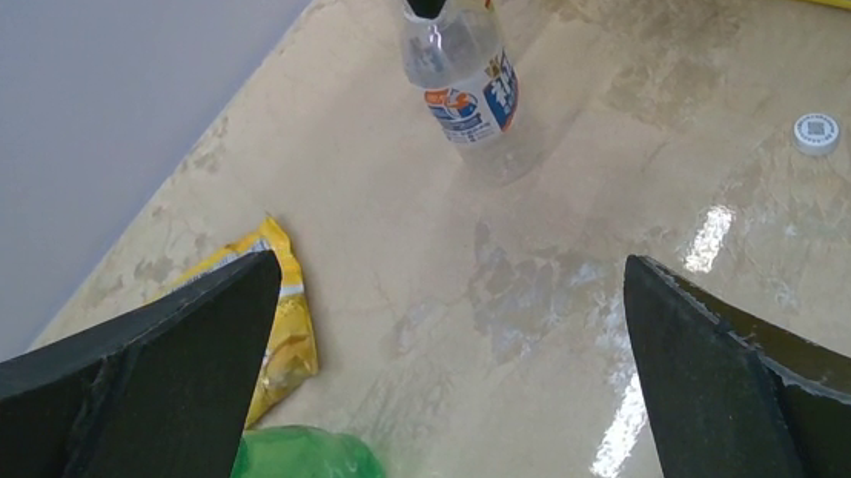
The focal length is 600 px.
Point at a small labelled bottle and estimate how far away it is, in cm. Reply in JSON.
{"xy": [456, 57], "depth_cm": 38.6}
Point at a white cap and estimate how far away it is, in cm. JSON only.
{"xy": [817, 132], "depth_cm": 43.1}
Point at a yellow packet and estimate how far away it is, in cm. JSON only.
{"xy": [292, 352], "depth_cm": 45.2}
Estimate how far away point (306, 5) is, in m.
0.731
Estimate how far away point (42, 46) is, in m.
0.525
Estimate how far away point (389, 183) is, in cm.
54.6
